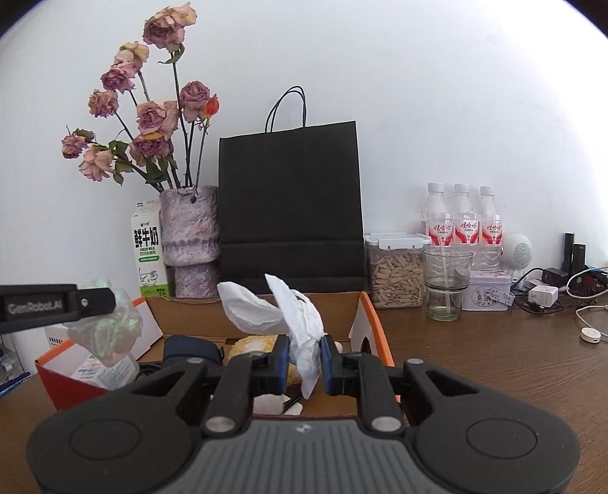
[request] depth of the brown wooden table at pixel (513,365)
Round it. Tell me briefly.
[reply] About 26 cm from the camera.
[request] Camera distance of point (70,234)? Round it. Answer in a sentence.
[reply] Its depth is about 67 cm.
[request] Measure how much further back the green-and-white milk carton at pixel (146,255) is relative to the white labelled container at pixel (99,371). Round it. Tell me briefly.
[reply] Around 33 cm deeper.
[request] From this vantage point, how far off is the crumpled white paper tissue at pixel (293,319)? Round it. Answer in a sentence.
[reply] It's 13 cm away.
[request] How far is the crumpled white paper tissue at pixel (293,319) to the green-and-white milk carton at pixel (146,255)? Round it. Tell me briefly.
[reply] Looks like 52 cm.
[request] distance from camera to the black paper bag at pixel (291,209)? Round it. Answer in a sentence.
[reply] That's 47 cm.
[request] Estimate the extra distance from the camera to point (387,208) compared with point (420,342). Round it. Answer in a sentence.
[reply] Point (387,208) is 19 cm farther back.
[request] Please compare point (331,57) and point (364,316) and say which is nearer to the camera. Answer in a sentence.
[reply] Pretty sure it's point (364,316).
